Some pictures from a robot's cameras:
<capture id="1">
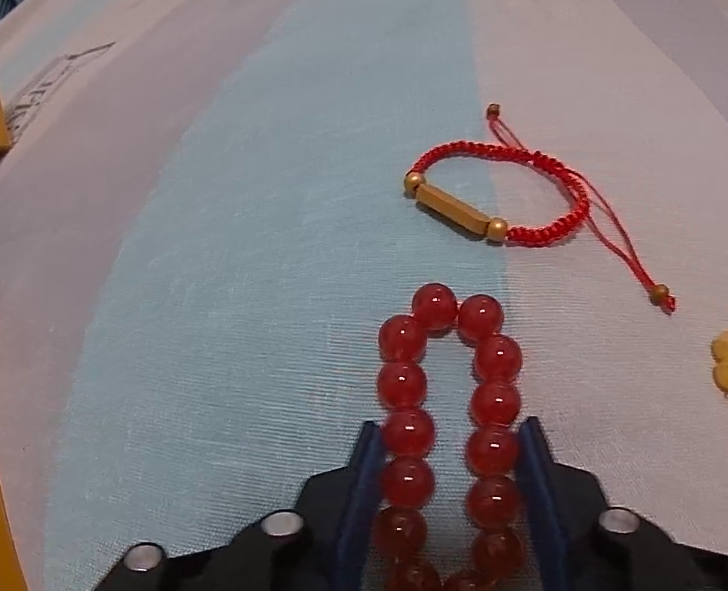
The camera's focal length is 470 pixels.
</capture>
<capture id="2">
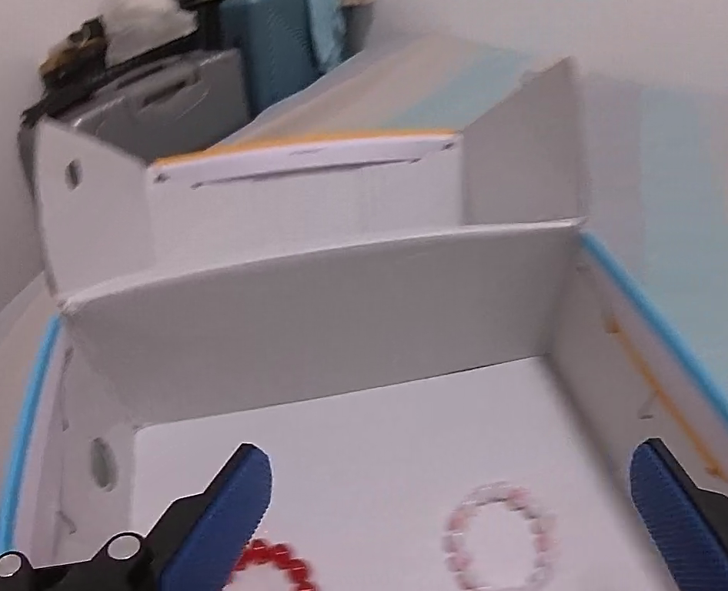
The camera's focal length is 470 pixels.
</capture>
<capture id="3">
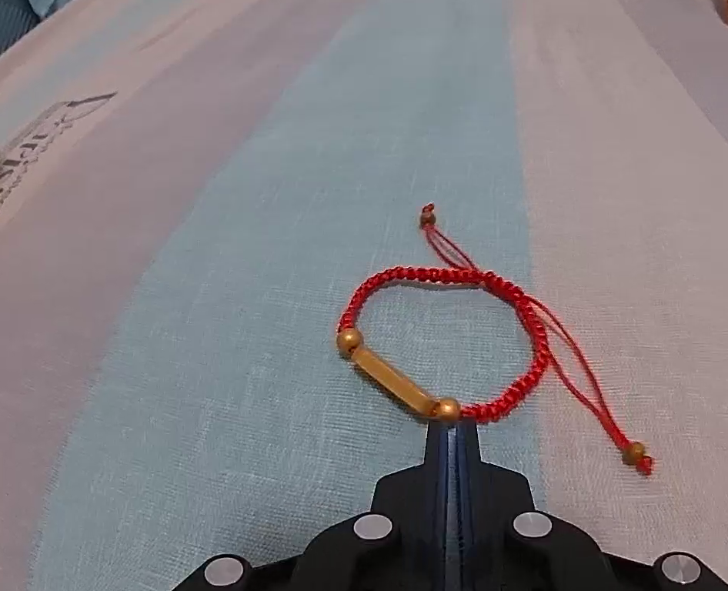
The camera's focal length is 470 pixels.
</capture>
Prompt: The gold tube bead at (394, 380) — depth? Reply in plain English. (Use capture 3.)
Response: Approximately 13.3 cm.

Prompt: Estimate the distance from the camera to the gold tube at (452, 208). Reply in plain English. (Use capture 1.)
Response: Somewhere near 15.8 cm.

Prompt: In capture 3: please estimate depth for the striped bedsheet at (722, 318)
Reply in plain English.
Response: It's 13.6 cm away.

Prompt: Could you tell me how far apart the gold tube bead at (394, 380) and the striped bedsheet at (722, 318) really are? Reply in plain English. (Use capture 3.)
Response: About 12.2 cm apart.

